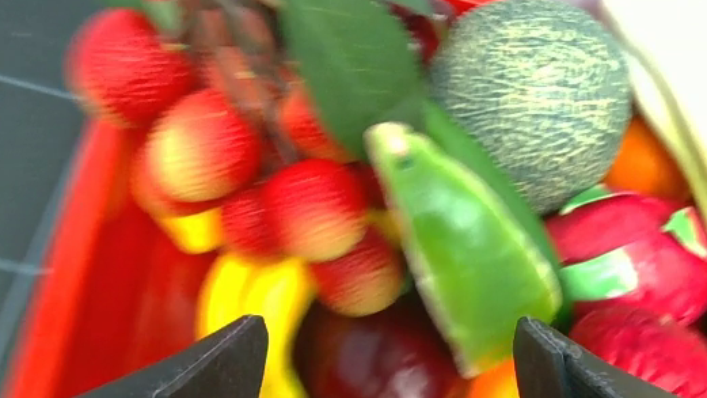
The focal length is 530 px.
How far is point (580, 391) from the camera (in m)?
0.10
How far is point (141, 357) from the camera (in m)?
0.27
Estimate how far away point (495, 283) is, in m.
0.19
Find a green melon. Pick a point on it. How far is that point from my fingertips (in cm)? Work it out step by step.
Where the fingertips would meet: at (386, 331), depth ≈ 14.9 cm
Green melon: at (528, 71), depth ≈ 24.9 cm
Ahead = object depth - fingertip depth = 24.9 - 14.9 = 10.0 cm
Right of the fingertips ≈ 6.5 cm
Down from the fingertips ≈ -11.0 cm
Straight-line distance = sqrt(ahead^2 + right^2 + down^2) = sqrt(10.0^2 + 6.5^2 + (-11.0)^2) = 16.2 cm
